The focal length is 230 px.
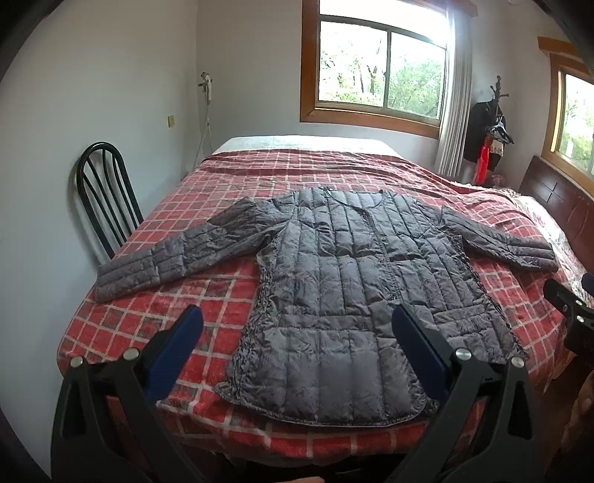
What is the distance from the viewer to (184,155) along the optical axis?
5.308 ft

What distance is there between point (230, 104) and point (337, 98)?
0.997 m

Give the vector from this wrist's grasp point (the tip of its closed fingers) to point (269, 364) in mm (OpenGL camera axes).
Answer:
(-31, -99, -105)

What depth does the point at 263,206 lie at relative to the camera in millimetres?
543

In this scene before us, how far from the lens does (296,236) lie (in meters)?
0.443

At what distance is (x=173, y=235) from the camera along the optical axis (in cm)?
47.3

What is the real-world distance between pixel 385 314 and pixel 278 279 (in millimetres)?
167

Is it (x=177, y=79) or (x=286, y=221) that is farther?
(x=177, y=79)

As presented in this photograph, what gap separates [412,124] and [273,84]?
138.4cm

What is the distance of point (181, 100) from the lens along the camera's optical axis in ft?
4.545

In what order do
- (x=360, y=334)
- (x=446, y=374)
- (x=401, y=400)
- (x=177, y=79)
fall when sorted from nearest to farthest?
(x=446, y=374), (x=401, y=400), (x=360, y=334), (x=177, y=79)

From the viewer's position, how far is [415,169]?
85.3 cm

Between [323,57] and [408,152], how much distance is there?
1.263m

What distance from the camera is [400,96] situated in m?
1.737

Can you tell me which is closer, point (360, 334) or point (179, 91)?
point (360, 334)

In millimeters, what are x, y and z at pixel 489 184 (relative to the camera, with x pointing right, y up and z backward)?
(2154, 702, -1816)

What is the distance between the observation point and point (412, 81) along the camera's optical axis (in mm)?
1610

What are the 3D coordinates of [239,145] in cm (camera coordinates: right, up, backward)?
(-30.0, 52.7, -107.7)

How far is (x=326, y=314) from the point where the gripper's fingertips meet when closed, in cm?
18.1

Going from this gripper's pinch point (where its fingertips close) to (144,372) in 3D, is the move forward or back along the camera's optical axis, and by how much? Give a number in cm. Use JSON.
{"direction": "back", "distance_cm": 7.0}

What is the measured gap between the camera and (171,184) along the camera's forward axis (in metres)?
1.502

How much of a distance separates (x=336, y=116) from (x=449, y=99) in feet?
3.869

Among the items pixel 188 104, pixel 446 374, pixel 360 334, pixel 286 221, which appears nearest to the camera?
pixel 446 374

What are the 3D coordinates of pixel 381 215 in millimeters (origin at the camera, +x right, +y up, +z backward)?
(202, 76, -519)

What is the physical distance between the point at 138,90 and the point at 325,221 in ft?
4.590

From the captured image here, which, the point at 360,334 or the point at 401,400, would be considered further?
the point at 360,334

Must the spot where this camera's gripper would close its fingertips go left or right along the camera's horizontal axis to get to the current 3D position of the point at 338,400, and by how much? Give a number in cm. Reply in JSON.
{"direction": "right", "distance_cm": 4.4}
